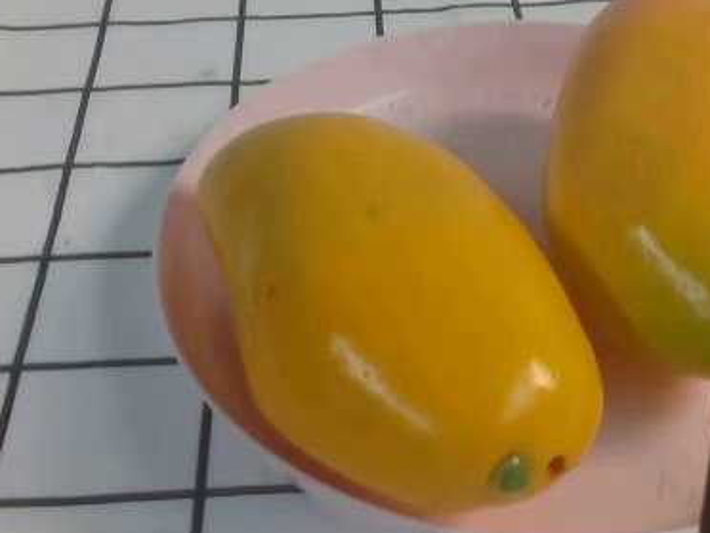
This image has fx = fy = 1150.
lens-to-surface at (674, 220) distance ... 22.9cm
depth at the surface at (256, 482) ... 26.1cm
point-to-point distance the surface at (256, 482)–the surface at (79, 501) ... 4.0cm
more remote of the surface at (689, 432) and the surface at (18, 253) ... The surface at (18, 253)
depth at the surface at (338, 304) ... 21.7cm
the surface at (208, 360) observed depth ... 26.8cm
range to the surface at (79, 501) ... 26.0cm
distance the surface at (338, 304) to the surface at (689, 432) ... 9.5cm
